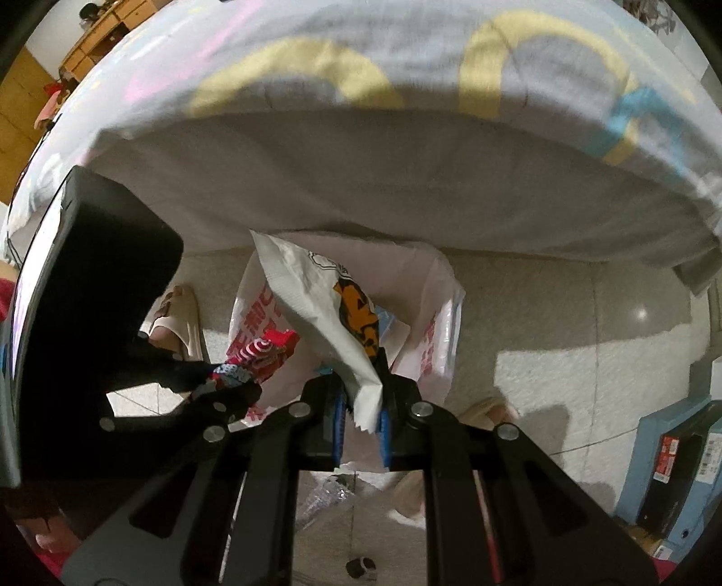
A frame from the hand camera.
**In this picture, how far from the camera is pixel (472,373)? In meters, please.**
0.444

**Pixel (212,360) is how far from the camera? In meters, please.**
0.512

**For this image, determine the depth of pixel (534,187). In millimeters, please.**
139

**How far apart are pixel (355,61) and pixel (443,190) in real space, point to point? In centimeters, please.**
10.8

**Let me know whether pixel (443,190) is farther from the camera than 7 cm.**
Yes.

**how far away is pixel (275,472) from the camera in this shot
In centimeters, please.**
5.1

